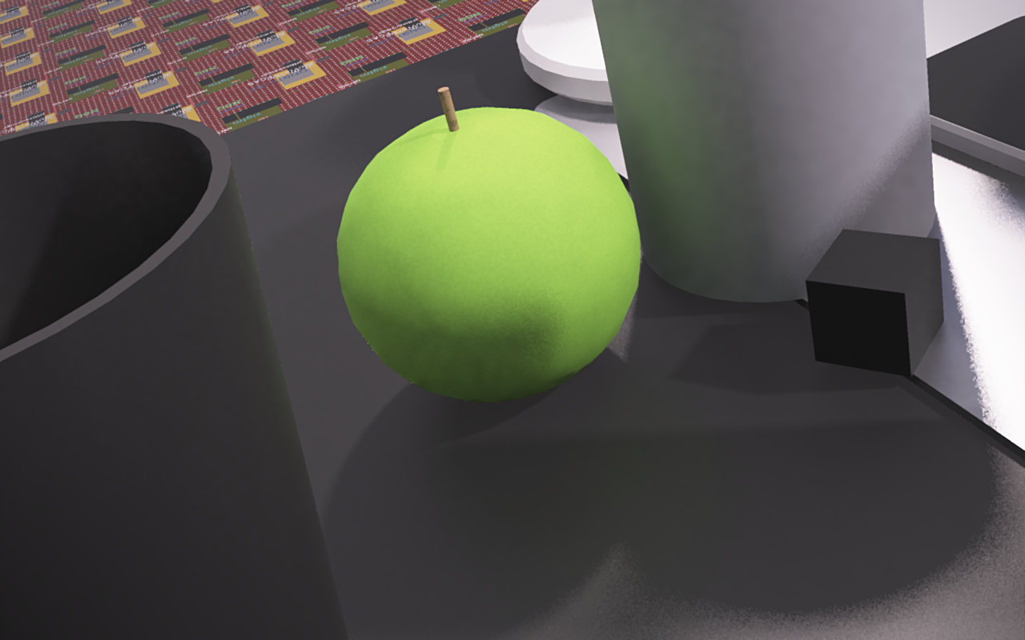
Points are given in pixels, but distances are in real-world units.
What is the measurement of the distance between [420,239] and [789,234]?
9.5 centimetres

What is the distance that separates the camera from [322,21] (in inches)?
127.82

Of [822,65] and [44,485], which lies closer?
[44,485]

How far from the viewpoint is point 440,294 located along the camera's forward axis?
27.8 centimetres

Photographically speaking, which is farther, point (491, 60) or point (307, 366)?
point (491, 60)

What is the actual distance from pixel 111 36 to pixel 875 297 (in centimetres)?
361.4

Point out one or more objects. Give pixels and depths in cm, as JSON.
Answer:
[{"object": "block", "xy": [876, 301], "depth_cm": 27.9}]

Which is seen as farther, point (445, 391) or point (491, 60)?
point (491, 60)

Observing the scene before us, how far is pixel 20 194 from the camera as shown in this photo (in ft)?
0.769

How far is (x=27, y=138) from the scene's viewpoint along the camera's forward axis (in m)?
0.230

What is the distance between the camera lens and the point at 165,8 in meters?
3.702

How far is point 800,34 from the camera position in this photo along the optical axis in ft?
0.930

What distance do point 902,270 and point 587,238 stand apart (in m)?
0.070

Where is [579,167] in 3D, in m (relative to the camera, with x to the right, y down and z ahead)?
(0.015, -0.035, 0.289)

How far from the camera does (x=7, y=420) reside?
0.535ft

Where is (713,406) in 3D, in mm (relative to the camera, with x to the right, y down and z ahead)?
(47, 20, 298)

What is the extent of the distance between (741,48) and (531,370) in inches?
3.45

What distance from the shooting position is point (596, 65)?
44.6cm
